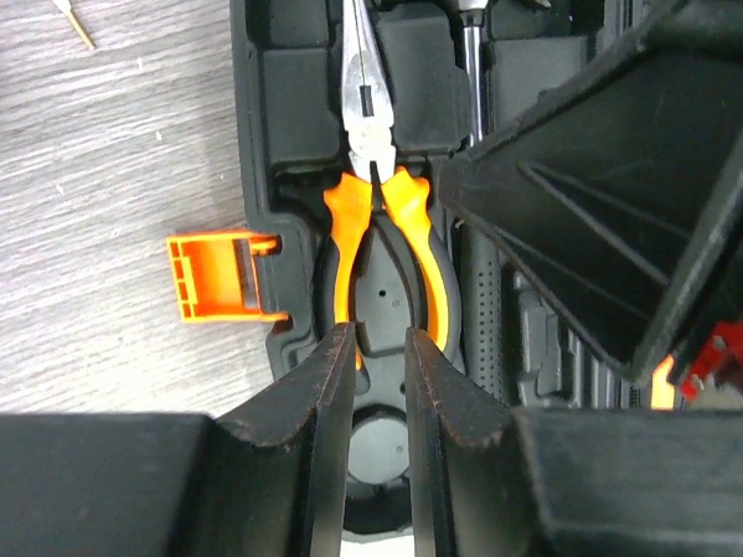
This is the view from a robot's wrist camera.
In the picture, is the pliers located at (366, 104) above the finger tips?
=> yes
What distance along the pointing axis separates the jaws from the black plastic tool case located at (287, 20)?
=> 0.112 metres
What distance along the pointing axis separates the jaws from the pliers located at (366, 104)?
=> 0.081 metres
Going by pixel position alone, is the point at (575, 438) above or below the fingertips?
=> below
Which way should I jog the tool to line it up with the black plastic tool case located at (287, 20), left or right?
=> left
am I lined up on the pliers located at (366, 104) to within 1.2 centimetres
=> no
